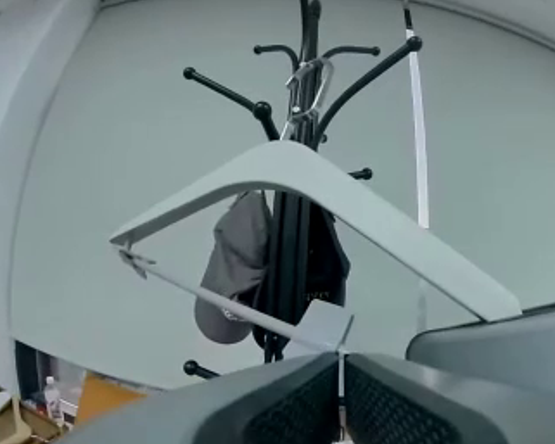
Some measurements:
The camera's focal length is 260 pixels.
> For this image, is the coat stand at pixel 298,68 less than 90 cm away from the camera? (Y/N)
Y
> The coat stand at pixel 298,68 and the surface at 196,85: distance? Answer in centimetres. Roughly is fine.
Approximately 77 cm
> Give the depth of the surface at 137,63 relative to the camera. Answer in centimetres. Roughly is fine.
Approximately 110 cm
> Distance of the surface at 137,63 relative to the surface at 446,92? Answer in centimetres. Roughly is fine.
Approximately 140 cm
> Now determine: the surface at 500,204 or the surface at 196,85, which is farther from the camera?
The surface at 196,85
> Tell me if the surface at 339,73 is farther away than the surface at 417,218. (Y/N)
Y
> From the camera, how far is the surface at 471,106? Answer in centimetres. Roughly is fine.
Approximately 87 cm
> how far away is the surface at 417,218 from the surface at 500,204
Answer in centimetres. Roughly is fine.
Approximately 38 cm
